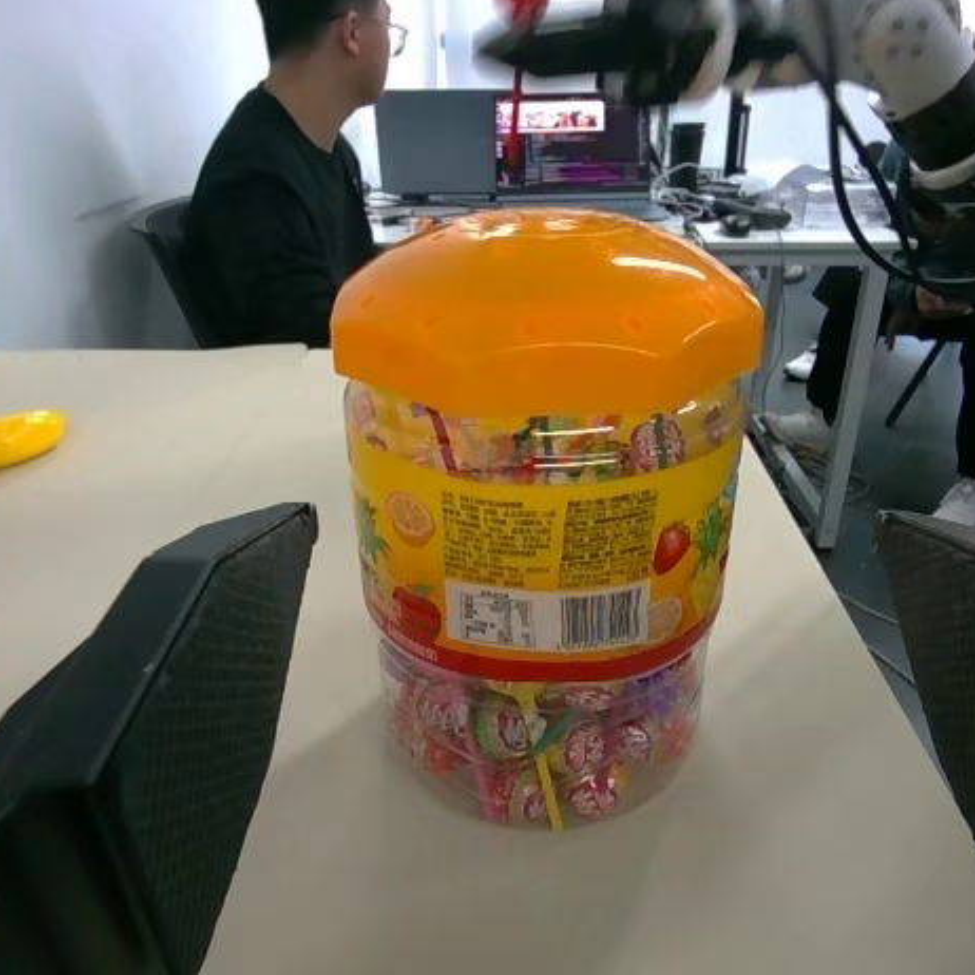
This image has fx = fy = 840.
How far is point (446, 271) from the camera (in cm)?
23.6
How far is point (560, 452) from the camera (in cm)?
22.7
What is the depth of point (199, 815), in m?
0.07
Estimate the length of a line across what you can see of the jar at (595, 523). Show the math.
Physical size ≈ 12.3 cm
Edges: (350, 484), (729, 545)
Size in the image = √((729 − 350)² + (545 − 484)²) = 384 px
